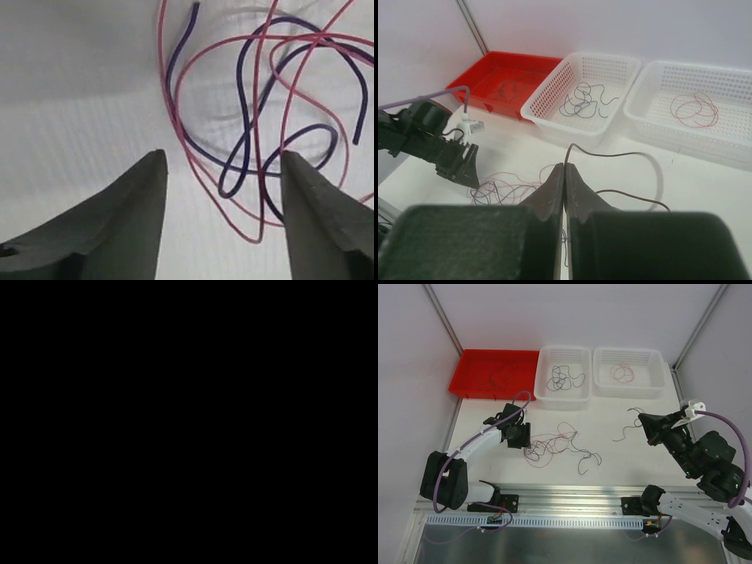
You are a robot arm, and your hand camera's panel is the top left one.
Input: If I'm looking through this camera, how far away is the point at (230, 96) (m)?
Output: Depth: 0.182 m.
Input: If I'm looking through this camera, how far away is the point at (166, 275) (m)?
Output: Depth: 0.243 m.
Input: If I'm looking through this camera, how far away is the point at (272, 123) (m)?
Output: Depth: 0.193 m.
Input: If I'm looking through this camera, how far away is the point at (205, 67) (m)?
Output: Depth: 0.174 m.
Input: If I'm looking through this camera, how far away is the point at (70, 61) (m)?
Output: Depth: 0.165 m.
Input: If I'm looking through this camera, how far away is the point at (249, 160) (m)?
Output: Depth: 0.203 m.
